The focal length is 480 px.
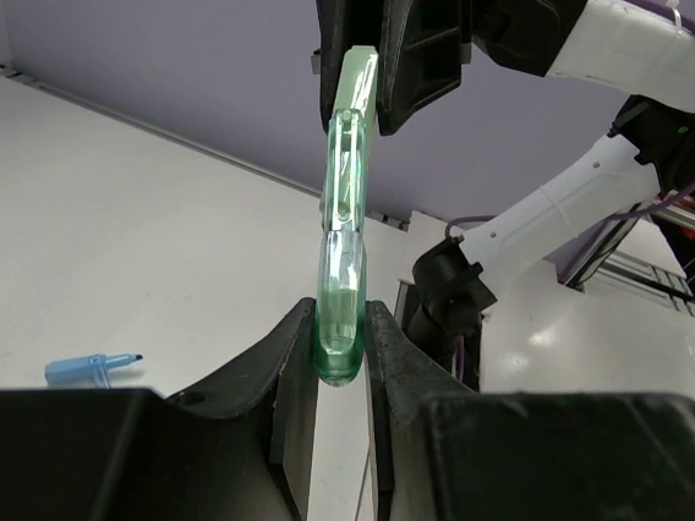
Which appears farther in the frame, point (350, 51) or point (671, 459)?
point (350, 51)

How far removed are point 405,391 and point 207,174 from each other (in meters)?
0.716

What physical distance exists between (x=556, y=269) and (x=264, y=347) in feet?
2.744

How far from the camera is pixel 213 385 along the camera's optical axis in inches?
3.22

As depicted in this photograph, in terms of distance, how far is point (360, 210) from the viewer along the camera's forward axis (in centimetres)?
14.6

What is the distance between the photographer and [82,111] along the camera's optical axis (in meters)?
0.758

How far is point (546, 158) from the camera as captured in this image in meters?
0.734

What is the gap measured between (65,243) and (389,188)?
1.604ft

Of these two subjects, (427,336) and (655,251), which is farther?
(655,251)

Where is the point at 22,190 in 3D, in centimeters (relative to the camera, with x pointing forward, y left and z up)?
(59.8, 40.3, 8.7)

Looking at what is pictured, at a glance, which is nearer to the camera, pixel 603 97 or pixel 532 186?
pixel 603 97

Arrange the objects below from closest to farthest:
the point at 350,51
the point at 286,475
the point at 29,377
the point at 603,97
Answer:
the point at 286,475 → the point at 350,51 → the point at 29,377 → the point at 603,97

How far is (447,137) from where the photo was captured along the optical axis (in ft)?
2.454

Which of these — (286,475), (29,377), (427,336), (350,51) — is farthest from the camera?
(427,336)

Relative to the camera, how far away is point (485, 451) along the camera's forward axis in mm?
32

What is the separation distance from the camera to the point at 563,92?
2.205 feet

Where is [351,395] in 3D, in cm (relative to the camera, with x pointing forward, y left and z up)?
(52.4, -0.5, -14.7)

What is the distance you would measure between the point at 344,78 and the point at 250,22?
63.6cm

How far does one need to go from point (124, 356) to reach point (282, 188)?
1.288 feet

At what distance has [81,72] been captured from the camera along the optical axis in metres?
0.815

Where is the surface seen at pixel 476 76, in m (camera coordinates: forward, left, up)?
(0.683, -0.187, 0.267)

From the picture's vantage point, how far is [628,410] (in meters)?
0.033

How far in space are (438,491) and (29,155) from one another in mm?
769
